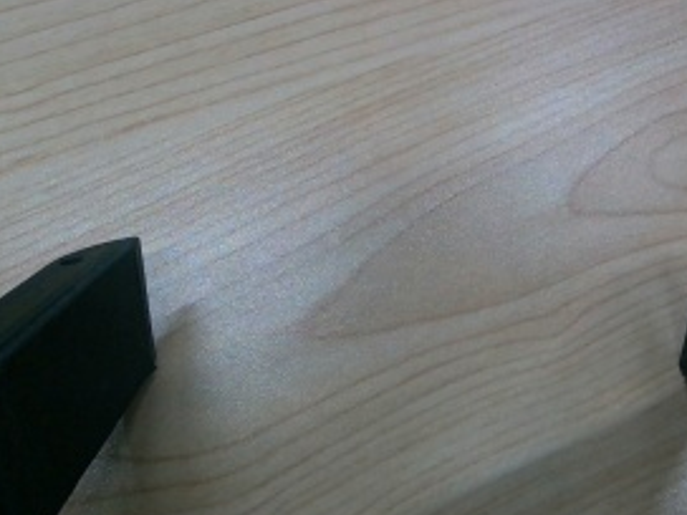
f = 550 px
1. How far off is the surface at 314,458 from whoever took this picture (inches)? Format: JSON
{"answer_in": 3.6}
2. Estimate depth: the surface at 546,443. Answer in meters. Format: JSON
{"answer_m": 0.091}
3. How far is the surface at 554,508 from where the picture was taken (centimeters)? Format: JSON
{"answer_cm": 8.7}
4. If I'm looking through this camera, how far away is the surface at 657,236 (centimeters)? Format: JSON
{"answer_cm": 10.4}
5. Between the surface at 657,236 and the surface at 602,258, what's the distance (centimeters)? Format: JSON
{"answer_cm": 1.3}
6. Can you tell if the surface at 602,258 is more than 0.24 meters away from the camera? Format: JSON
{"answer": false}
